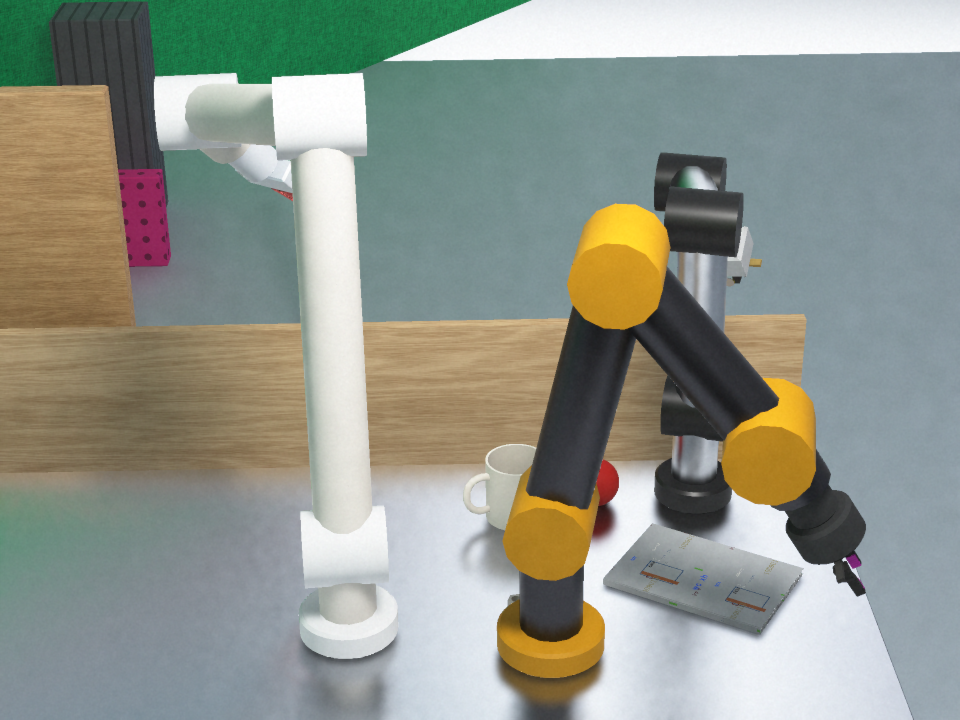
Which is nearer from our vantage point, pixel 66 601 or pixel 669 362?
pixel 669 362

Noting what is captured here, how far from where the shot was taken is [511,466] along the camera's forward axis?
2318 mm

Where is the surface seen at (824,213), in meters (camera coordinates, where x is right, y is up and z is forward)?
(1.032, 0.439, 5.097)

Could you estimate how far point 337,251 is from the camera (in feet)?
6.217

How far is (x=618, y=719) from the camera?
1931mm

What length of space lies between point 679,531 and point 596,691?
0.344 m

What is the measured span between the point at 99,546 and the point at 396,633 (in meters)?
0.451

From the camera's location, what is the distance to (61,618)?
83.16 inches

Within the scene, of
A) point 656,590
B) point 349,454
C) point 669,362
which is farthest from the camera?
point 656,590

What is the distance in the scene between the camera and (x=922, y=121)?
5799 mm

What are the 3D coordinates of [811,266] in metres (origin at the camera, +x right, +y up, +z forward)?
(0.928, 0.262, 4.762)

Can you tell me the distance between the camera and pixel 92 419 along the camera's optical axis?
8.464 ft

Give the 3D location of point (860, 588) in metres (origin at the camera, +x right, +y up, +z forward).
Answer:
(0.425, -0.255, 1.902)

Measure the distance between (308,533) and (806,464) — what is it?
584 mm

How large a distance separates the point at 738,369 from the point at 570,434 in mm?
200

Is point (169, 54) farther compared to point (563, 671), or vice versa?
point (169, 54)

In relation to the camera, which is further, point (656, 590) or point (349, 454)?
point (656, 590)

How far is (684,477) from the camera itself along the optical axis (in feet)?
7.569

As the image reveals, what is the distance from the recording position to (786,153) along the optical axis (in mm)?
5544

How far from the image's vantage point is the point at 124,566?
221.1cm

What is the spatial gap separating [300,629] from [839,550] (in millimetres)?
652

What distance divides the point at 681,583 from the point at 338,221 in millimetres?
654

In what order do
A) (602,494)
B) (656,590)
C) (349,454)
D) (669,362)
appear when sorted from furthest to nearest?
(602,494) > (656,590) > (349,454) > (669,362)
